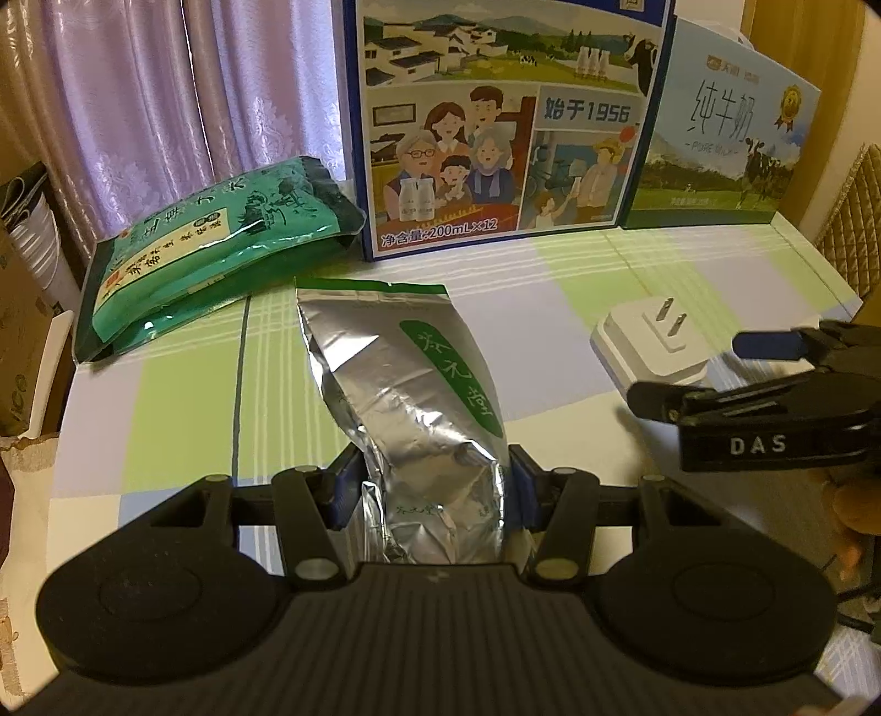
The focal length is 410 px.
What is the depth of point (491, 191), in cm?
27.1
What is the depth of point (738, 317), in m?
0.27
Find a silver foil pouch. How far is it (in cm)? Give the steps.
Location: (399, 369)
Opposite edges: (346, 433), (495, 396)
Apparent size = √((495 − 346)² + (433 − 396)²) = 154 px
Actual size ≈ 5.5 cm
Distance = focal length × actual size / apparent size = 410 × 5.5 / 154 = 14.6 cm
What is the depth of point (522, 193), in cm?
27.9
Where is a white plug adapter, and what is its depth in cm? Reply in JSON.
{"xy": [647, 341], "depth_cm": 21.1}
